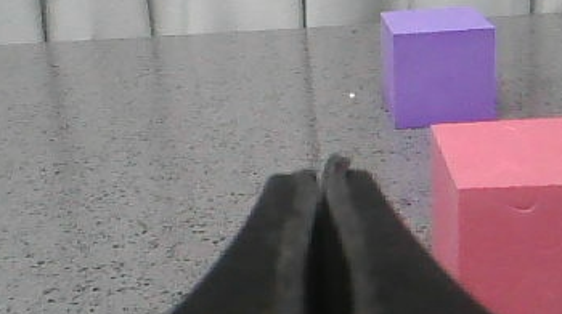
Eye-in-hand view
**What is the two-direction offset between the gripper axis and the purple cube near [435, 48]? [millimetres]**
75 millimetres right; 93 millimetres down.

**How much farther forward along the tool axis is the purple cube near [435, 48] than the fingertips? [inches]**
13.2 inches.

